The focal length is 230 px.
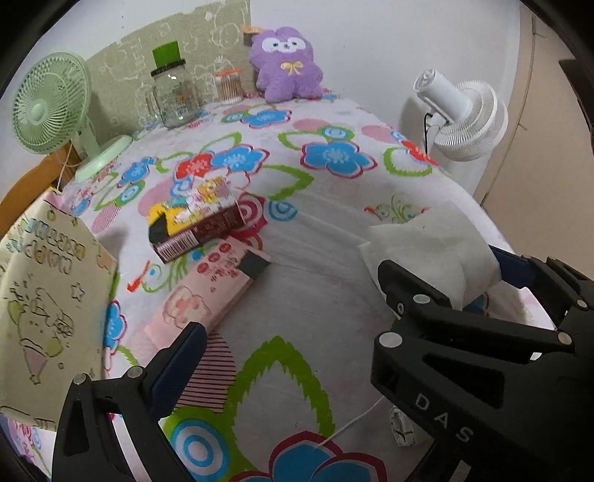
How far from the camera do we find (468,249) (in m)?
0.105

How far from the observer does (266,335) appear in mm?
124

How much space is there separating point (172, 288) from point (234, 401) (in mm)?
90

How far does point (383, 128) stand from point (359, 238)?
229 mm

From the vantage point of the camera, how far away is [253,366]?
11.4cm

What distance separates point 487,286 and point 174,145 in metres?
0.420

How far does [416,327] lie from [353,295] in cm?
6.4

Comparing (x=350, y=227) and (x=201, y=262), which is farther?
(x=350, y=227)

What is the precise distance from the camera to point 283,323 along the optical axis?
5.05 inches

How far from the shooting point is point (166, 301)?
131mm

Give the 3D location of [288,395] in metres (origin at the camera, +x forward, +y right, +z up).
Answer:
(0.104, -0.006, -0.071)

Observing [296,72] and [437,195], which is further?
[296,72]

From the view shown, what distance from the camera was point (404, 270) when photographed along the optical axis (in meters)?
0.104

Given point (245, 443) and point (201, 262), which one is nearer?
point (245, 443)

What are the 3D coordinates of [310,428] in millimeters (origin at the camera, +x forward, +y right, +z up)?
(93, 6, -86)

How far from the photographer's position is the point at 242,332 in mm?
126

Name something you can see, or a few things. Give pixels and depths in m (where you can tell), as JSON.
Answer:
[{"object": "purple plush toy", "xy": [286, 67], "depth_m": 0.323}, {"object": "pink soft pack", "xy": [208, 293], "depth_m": 0.130}, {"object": "printed paper bag", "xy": [48, 304]}, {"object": "green fan", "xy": [48, 108]}, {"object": "dark snack box", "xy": [201, 223], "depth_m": 0.152}]

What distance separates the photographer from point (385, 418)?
0.092 m
